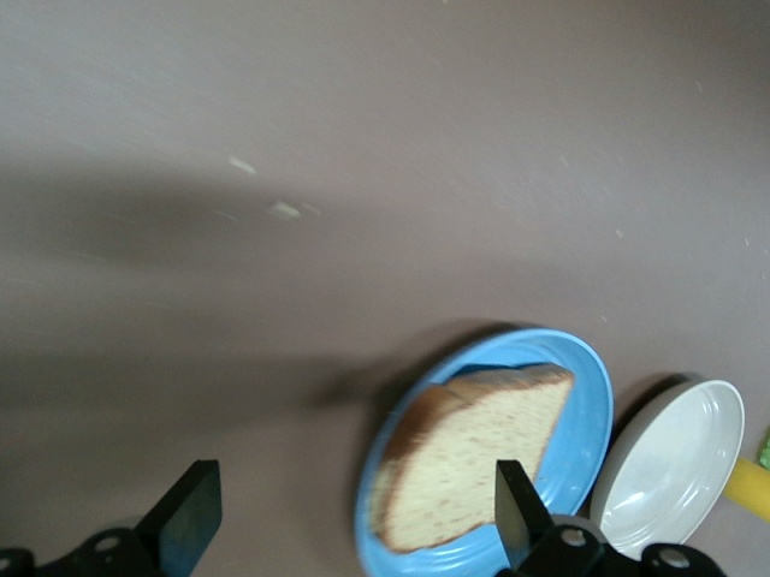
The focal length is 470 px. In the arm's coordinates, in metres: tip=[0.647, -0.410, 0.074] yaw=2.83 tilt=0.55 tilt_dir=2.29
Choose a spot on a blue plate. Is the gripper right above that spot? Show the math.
Blue plate: pixel (575, 451)
Going straight down, the gripper lands at: (291, 370)
Gap right in the picture ≈ 0.202 m
Gap up in the picture ≈ -0.121 m
Picture right, in the arm's axes = (cos(yaw), sin(yaw)) = (cos(2.83), sin(2.83)) = (-0.952, 0.307)
Picture up, in the arm's axes = (-sin(yaw), cos(yaw)) = (-0.307, -0.952)
Move = gap right × picture right + gap up × picture up = 0.202 × (-0.952, 0.307) + (-0.121) × (-0.307, -0.952) = (-0.155, 0.177) m
New position = tip + move = (0.647, -0.410) + (-0.155, 0.177) = (0.492, -0.233) m
Distance to move = √((-0.155)² + 0.177²) = 0.235 m
Lined up (within 0.02 m)? 0.235 ≥ 0.02, so no
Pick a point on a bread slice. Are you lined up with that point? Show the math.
Bread slice: pixel (479, 420)
Going straight down, the gripper lands at: (291, 370)
Gap right in the picture ≈ 0.089 m
Gap up in the picture ≈ -0.038 m
Picture right, in the arm's axes = (cos(yaw), sin(yaw)) = (cos(2.83), sin(2.83)) = (-0.952, 0.307)
Picture up, in the arm's axes = (-sin(yaw), cos(yaw)) = (-0.307, -0.952)
Move = gap right × picture right + gap up × picture up = 0.089 × (-0.952, 0.307) + (-0.038) × (-0.307, -0.952) = (-0.073, 0.063) m
New position = tip + move = (0.647, -0.410) + (-0.073, 0.063) = (0.574, -0.347) m
Distance to move = √((-0.073)² + 0.063²) = 0.096 m
Lined up (within 0.02 m)? 0.096 ≥ 0.02, so no
